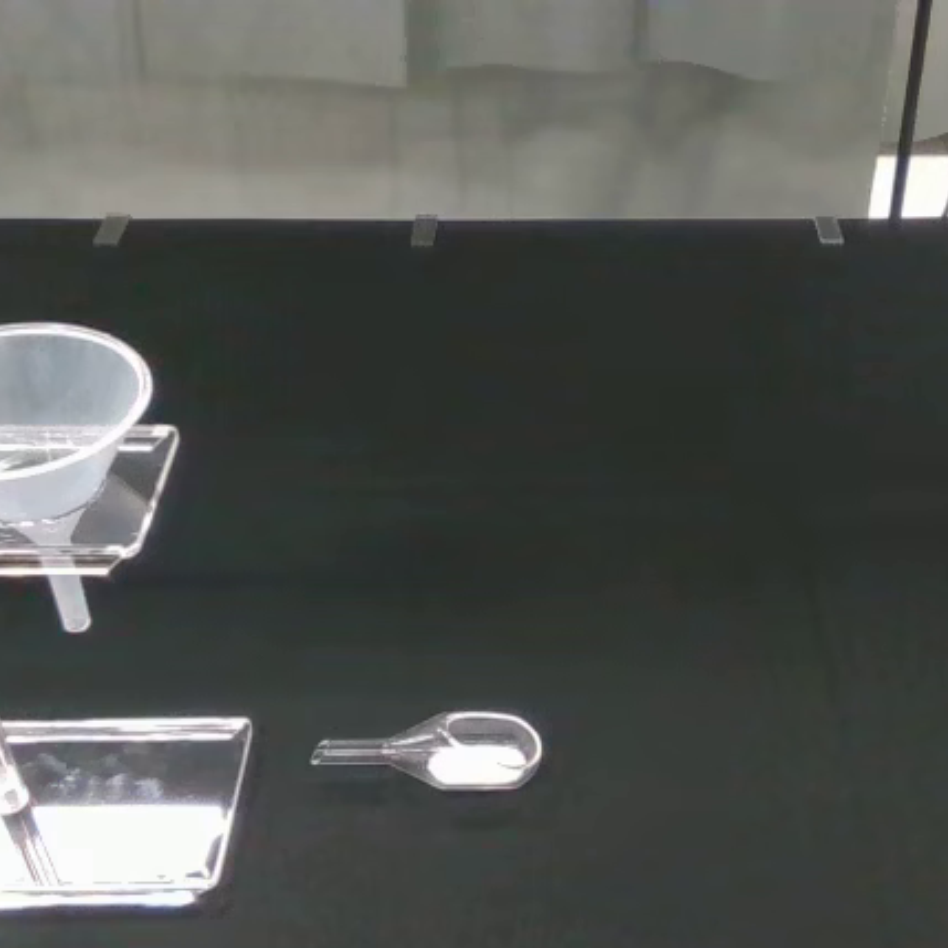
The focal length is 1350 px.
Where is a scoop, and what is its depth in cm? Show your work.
Location: (443, 754)
Edge pixels: (314, 751), (542, 751)
Size in pixels = 542 − 314 = 228 px
Physical size ≈ 10.8 cm
Depth = focal length × physical size / size in pixels = 1350 × 10.8 / 228 = 63.9 cm
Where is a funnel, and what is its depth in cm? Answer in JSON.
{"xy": [20, 423], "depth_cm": 50.3}
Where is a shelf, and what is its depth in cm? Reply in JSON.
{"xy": [135, 500], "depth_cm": 48.8}
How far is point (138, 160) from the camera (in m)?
1.309
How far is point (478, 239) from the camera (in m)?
1.040
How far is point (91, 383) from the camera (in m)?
0.499
